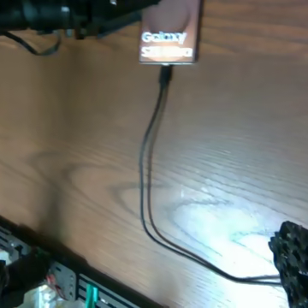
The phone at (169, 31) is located 29.9 cm from the end effector's fingertips.
